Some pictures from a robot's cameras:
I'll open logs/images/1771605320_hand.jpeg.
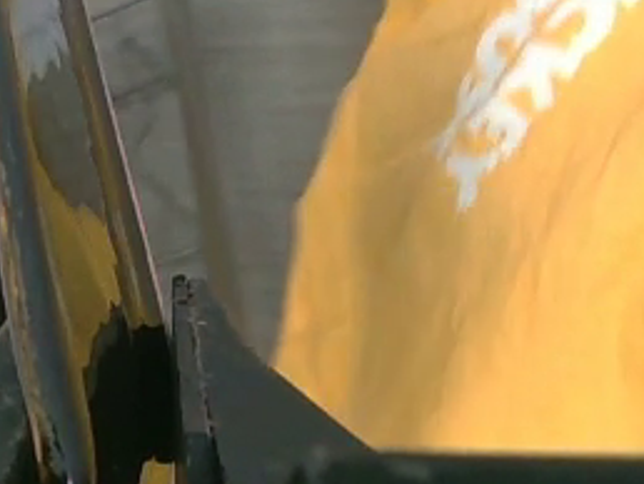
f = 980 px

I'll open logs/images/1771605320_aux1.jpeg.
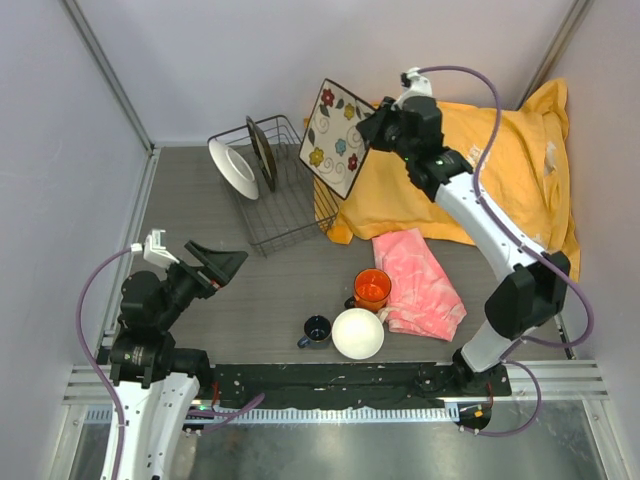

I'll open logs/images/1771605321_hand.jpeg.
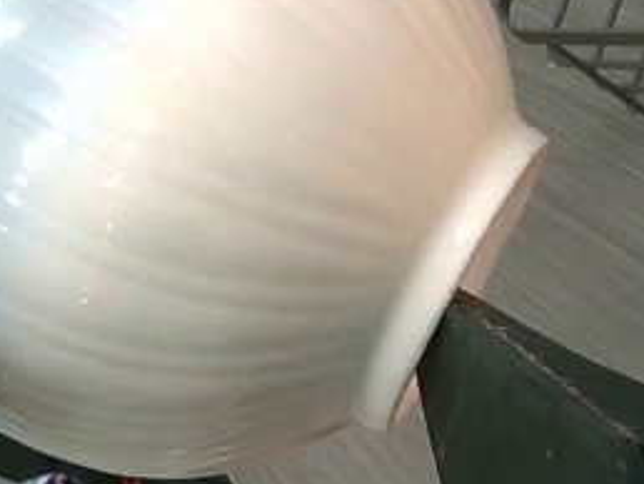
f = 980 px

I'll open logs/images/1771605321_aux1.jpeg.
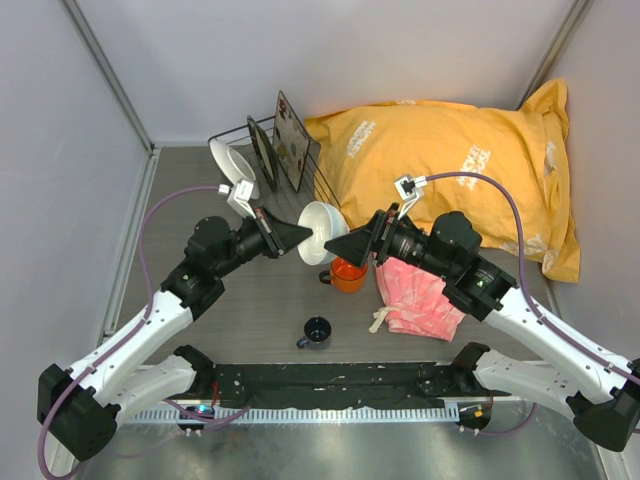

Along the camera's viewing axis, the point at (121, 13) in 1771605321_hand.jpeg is 11.7 cm out.
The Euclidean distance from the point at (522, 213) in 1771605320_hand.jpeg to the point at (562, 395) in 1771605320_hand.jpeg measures 5.8 cm.
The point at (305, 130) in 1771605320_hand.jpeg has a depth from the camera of 52.8 cm.
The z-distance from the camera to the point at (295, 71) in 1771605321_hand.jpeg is 12.2 cm.
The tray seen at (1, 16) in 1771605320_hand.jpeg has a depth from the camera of 10.4 cm.
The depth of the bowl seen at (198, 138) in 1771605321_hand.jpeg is 11.8 cm.
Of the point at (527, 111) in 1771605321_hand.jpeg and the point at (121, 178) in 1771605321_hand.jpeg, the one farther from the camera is the point at (527, 111) in 1771605321_hand.jpeg.
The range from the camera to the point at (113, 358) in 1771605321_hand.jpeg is 12.6 cm.
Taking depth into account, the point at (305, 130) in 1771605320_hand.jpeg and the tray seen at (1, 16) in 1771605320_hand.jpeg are 42.6 cm apart.
